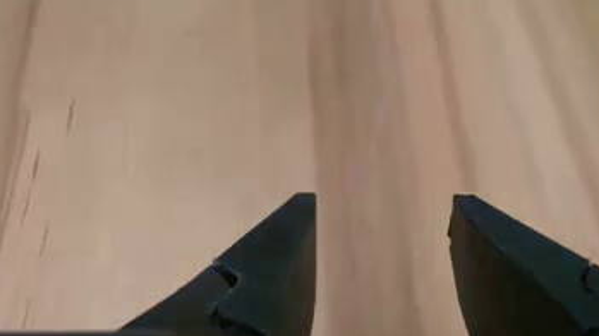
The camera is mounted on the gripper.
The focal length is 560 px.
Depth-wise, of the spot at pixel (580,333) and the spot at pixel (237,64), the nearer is the spot at pixel (580,333).
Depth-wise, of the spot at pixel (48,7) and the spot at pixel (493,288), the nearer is the spot at pixel (493,288).
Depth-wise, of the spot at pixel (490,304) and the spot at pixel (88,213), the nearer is the spot at pixel (490,304).
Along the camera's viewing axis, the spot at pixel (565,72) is 193 mm out.
